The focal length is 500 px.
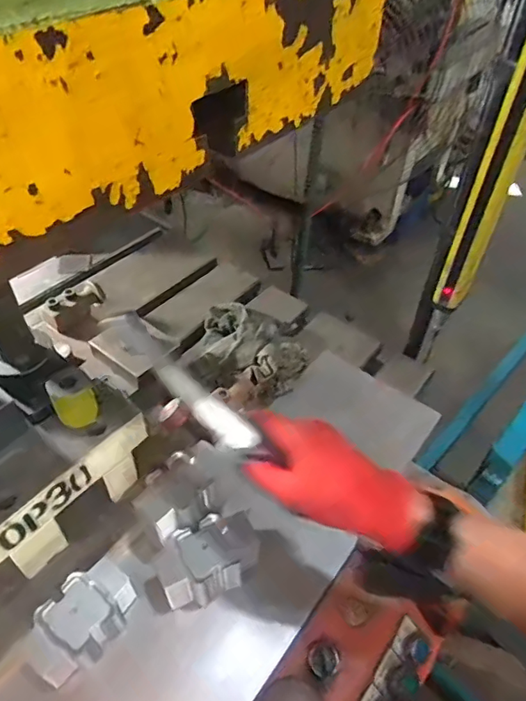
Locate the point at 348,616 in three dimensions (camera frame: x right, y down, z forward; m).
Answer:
(0.089, 0.277, 0.520)

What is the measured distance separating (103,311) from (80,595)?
451 mm

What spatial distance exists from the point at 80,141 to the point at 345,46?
19.5 cm

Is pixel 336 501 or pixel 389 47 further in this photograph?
pixel 389 47

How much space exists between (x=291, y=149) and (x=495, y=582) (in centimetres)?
144.4

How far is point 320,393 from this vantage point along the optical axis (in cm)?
81.5

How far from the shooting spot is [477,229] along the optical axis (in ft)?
2.011

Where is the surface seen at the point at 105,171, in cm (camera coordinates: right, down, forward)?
(-6.6, -7.5, 21.0)

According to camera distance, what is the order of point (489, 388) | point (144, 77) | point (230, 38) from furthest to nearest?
point (489, 388) → point (230, 38) → point (144, 77)

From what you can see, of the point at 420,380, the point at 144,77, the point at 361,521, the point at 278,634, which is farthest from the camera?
the point at 420,380

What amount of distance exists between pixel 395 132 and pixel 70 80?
2.095 metres

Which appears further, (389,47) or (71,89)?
(389,47)

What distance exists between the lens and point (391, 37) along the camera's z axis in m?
2.058

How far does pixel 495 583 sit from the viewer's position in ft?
1.216

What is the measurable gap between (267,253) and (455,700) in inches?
74.63

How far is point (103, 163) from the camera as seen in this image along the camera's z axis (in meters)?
0.207

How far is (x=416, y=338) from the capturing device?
2.911 feet

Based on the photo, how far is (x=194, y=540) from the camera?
1.696 ft

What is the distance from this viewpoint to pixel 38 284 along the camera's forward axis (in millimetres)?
889

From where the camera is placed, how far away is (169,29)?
0.202m

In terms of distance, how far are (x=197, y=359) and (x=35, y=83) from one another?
1.930ft

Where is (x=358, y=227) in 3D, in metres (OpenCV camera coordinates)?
(0.457, -0.589, 2.388)
